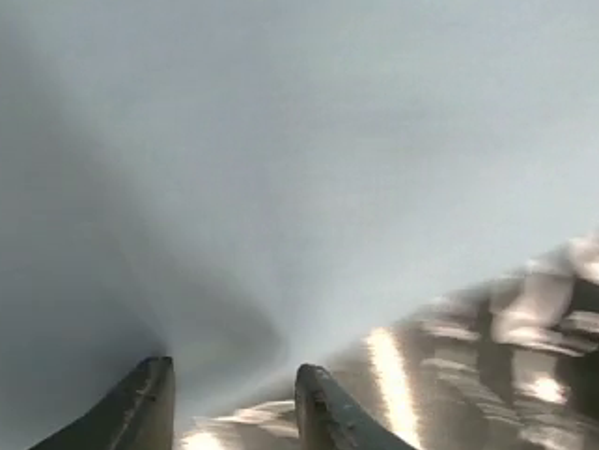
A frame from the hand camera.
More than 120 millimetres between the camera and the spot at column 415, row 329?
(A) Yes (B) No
(A) Yes
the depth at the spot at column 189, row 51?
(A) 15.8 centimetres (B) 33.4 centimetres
(A) 15.8 centimetres
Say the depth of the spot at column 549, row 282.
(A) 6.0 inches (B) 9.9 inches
(B) 9.9 inches
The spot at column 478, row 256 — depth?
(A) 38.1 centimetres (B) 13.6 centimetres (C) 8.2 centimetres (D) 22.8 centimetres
(D) 22.8 centimetres
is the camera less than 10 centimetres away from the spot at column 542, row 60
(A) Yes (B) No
(B) No
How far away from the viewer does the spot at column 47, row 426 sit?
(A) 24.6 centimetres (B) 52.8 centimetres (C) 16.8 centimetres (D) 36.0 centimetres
(C) 16.8 centimetres
